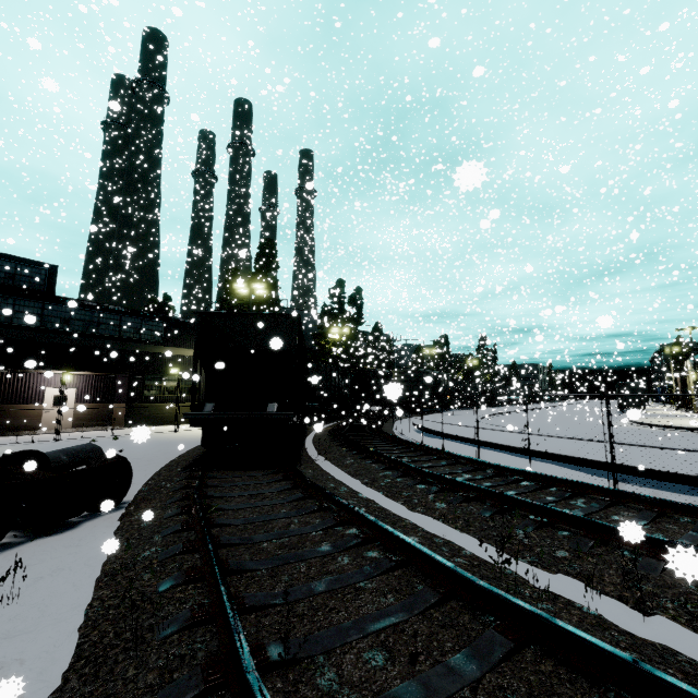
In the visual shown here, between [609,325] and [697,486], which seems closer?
[609,325]

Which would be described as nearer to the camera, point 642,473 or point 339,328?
point 642,473

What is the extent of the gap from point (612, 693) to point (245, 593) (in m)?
2.87

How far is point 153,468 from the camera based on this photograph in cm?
1002

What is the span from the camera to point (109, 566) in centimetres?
419

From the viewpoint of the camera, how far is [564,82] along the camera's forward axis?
8.71 meters

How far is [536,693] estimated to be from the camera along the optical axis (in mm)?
2299

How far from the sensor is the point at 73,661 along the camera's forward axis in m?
2.70

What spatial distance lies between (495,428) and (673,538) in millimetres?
17019

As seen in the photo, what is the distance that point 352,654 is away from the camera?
2.65 meters

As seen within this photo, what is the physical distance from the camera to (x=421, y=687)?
2.33m

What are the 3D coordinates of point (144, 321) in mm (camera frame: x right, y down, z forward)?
(-14008, -1905, 23906)

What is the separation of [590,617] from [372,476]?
5853 millimetres

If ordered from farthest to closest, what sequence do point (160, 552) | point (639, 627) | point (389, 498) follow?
1. point (389, 498)
2. point (160, 552)
3. point (639, 627)

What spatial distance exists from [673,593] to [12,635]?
6.18 meters

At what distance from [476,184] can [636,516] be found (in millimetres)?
6814

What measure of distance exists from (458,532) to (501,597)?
243 centimetres

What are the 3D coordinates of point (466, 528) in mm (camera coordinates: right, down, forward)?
(1814, 2775, 5398)

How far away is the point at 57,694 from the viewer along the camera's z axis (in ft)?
7.91

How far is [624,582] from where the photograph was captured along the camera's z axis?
347 cm

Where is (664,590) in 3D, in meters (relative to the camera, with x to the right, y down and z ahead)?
(3.24, 2.48, 3.58)

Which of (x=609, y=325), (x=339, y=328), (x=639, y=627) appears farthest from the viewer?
(x=339, y=328)

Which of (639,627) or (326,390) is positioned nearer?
(639,627)
